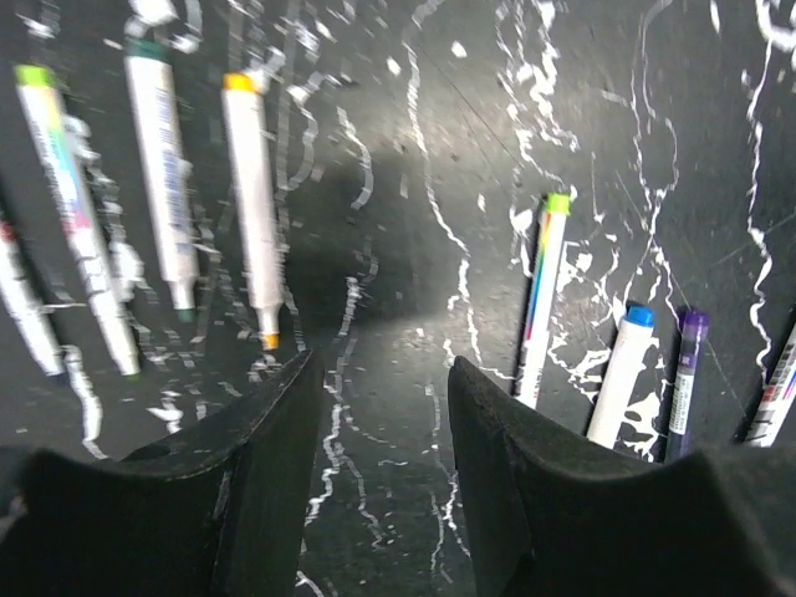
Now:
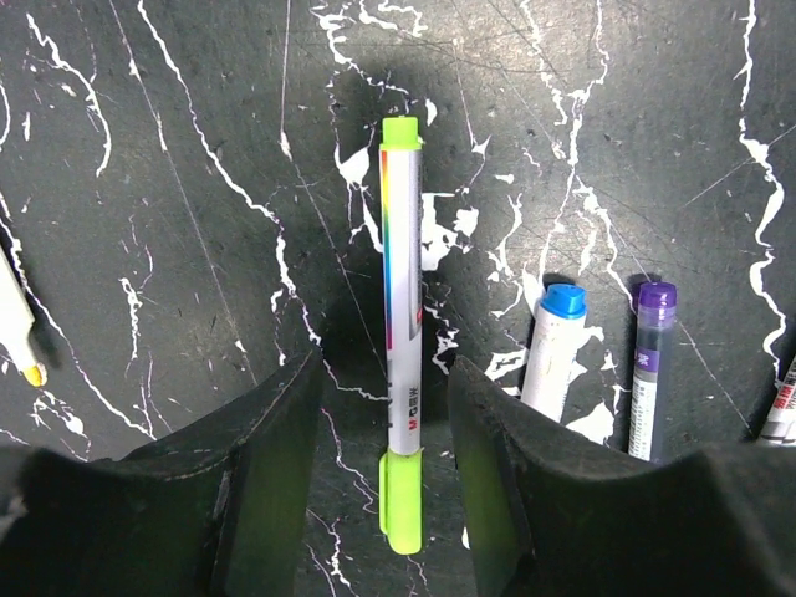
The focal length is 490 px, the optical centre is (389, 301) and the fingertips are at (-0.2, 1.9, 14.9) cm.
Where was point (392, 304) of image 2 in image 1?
[536, 310]
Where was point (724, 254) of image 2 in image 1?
[735, 297]
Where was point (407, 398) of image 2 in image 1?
[535, 375]
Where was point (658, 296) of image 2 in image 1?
[698, 318]
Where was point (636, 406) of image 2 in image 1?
[678, 392]
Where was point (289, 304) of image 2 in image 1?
[461, 305]
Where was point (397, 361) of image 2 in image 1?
[531, 349]
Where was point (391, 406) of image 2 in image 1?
[521, 380]
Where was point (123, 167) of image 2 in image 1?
[373, 204]
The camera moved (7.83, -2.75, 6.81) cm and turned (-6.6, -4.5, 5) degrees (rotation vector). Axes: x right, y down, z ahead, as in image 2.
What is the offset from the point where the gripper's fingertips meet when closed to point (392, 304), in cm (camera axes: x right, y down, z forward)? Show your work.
Same point in image 1: (536, 310)
Lens distortion: small
With the camera's turn undone = (536, 310) rotated by (6.6, 4.5, -5) degrees = (578, 238)
Shift in x = 578 - 392 = 186 px
Pixels from centre = 578 - 389 = 189 px
Depth = (focal length × move right - pixels from centre × move ahead) / shift = (490 × 7.83 - 189 × 6.81) / 186 = (3836.7 - 1287.09) / 186 = 2549.61 / 186 = 13.7 cm
Right of the camera = (x - centre x) × depth / focal length = (392 - 389) × 13.7 / 490 = 0.1 cm
Down from the camera = (y - centre y) × depth / focal length = (304 - 301) × 13.7 / 490 = 0.1 cm
From the fingertips = (right, down, depth) - fingertips = (0.1, 0.1, 13.7) - (-0.2, 1.9, 14.9) = (0.3, -1.8, -1.2) cm
Is that point where the fingertips would close? no
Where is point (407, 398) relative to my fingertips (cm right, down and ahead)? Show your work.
Same point in image 1: (535, 375)
Lens distortion: small
With the camera's turn undone = (535, 375) rotated by (6.6, 4.5, -5) degrees = (580, 304)
Shift in x = 580 - 407 = 173 px
Pixels from centre = 580 - 389 = 191 px
Depth = (focal length × move right - pixels from centre × move ahead) / shift = (490 × 7.83 - 191 × 6.81) / 173 = (3836.7 - 1300.71) / 173 = 2535.99 / 173 = 14.7 cm
Right of the camera = (x - centre x) × depth / focal length = (407 - 389) × 14.7 / 490 = 0.5 cm
Down from the camera = (y - centre y) × depth / focal length = (398 - 301) × 14.7 / 490 = 2.9 cm
From the fingertips = (right, down, depth) - fingertips = (0.5, 2.9, 14.7) - (-0.2, 1.9, 14.9) = (0.7, 1.0, -0.2) cm
Is that point where the fingertips would close? yes
